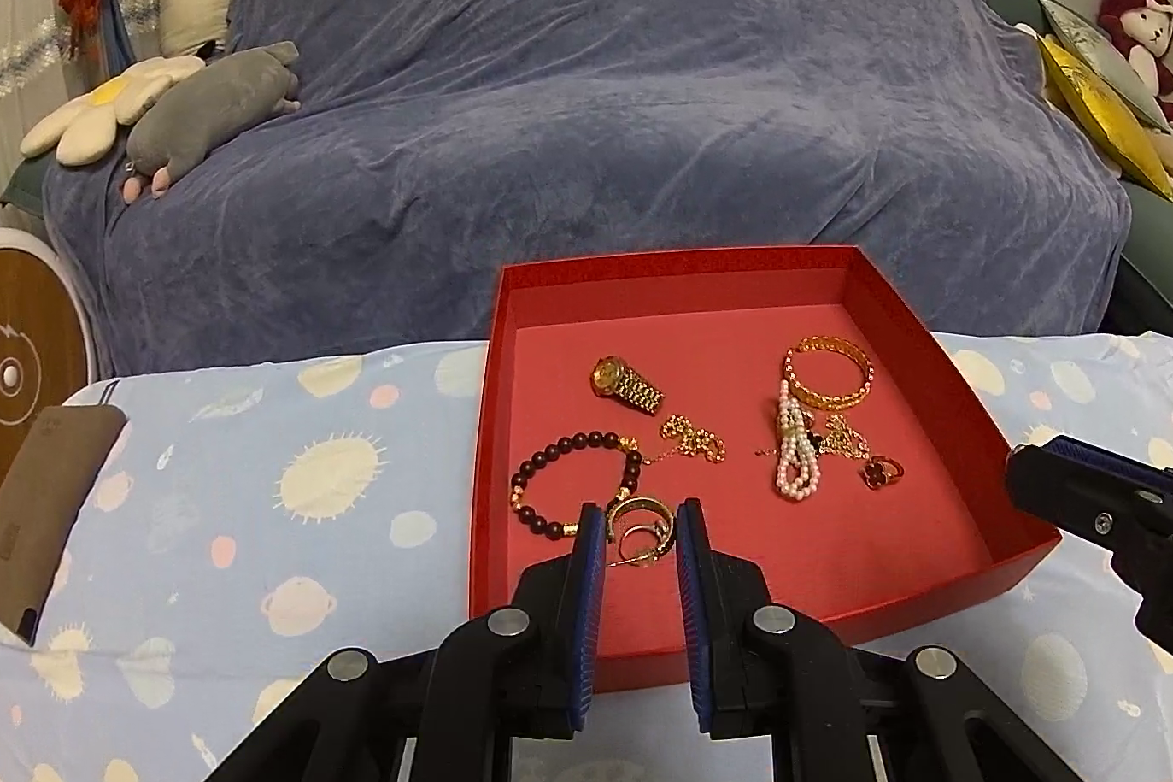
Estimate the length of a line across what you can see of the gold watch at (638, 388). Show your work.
Real size ≈ 4.5 cm
Edges: (592, 370), (663, 398)
Apparent size = √((663 - 592)² + (398 - 370)²) = 76 px
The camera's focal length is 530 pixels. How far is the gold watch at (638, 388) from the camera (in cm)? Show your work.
Depth = focal length · real size / apparent size = 530 · 4.5 / 76 = 31.4 cm
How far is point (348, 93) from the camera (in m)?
0.847
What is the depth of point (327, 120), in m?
0.742
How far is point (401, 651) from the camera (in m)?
0.188
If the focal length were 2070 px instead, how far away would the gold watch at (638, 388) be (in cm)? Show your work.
Depth = focal length · real size / apparent size = 2070 · 4.5 / 76 = 122.6 cm
